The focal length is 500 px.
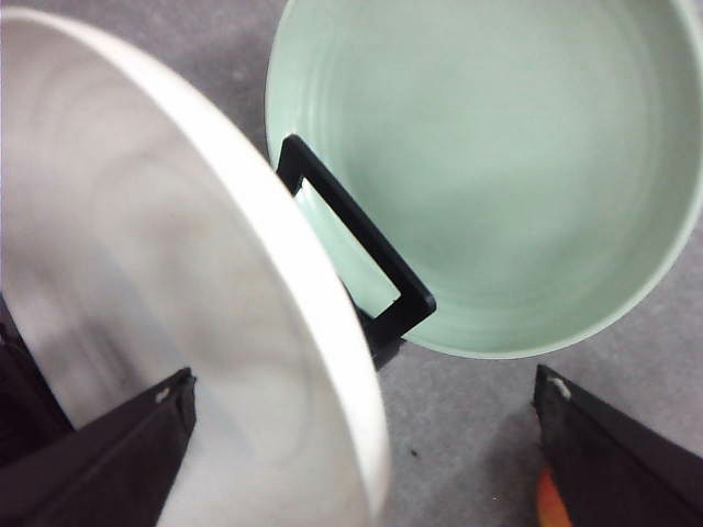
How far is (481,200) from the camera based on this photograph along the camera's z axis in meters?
0.242

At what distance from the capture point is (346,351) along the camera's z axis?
0.097m

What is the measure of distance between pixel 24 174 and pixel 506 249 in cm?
20.7

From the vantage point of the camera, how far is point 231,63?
13.34 inches

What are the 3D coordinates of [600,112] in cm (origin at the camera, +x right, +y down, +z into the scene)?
(9.2, -5.9, 19.7)

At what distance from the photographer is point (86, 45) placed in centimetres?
10.5

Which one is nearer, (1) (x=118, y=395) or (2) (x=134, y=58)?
(2) (x=134, y=58)

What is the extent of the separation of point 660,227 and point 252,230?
16.1cm

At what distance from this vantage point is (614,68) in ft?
0.615

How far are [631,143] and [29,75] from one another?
20.6cm

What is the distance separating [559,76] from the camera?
0.668 feet

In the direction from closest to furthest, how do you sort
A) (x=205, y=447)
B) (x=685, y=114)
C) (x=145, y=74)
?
(x=145, y=74) → (x=685, y=114) → (x=205, y=447)

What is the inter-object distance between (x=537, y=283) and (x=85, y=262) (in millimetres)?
198

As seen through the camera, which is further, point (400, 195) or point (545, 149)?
point (400, 195)

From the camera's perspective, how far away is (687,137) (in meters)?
0.172

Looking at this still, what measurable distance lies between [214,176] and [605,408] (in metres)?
0.091

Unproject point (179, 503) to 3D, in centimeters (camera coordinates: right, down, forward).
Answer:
(-8.0, 10.3, 21.5)

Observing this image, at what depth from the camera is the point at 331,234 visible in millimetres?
278

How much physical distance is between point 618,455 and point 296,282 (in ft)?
0.215

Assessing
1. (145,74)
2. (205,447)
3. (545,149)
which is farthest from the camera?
(545,149)

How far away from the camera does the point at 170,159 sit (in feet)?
0.471

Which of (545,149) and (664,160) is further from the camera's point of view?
(545,149)

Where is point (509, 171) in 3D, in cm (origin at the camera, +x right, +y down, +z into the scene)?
(6.6, -4.2, 23.0)
